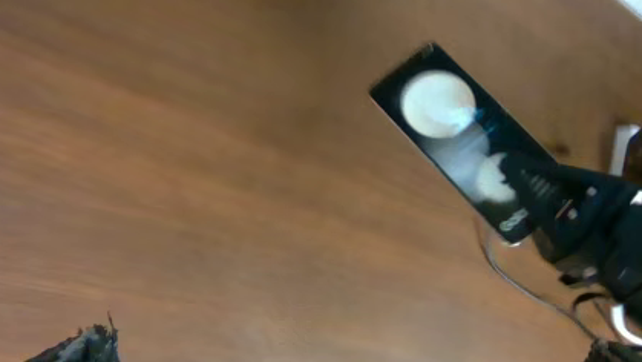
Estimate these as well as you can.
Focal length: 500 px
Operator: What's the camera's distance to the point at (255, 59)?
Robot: 46.6 centimetres
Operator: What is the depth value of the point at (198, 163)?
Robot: 43.9 centimetres
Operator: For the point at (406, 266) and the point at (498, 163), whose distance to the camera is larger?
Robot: the point at (406, 266)
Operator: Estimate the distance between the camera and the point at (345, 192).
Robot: 50.5 centimetres
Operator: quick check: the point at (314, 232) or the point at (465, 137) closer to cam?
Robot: the point at (465, 137)
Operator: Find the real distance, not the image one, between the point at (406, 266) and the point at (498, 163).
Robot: 22.4 centimetres
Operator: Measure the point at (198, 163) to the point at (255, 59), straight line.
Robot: 11.0 centimetres
